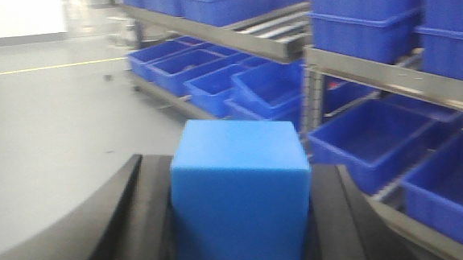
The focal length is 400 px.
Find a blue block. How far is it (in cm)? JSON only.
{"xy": [241, 172], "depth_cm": 9.1}
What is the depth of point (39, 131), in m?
2.932
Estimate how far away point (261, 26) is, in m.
1.940
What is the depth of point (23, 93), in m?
3.710
